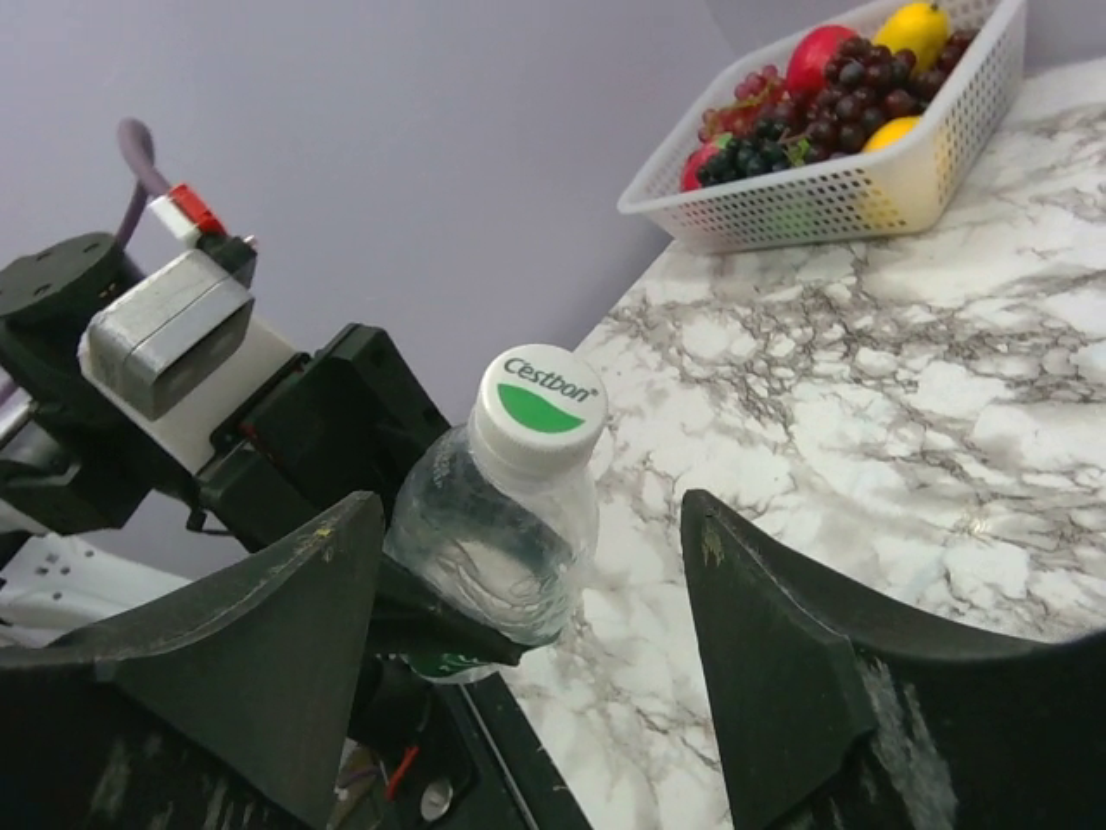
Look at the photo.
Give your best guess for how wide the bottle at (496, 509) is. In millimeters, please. Probably around 59mm.
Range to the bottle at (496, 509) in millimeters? The camera is 199mm from the bottle at (496, 509).
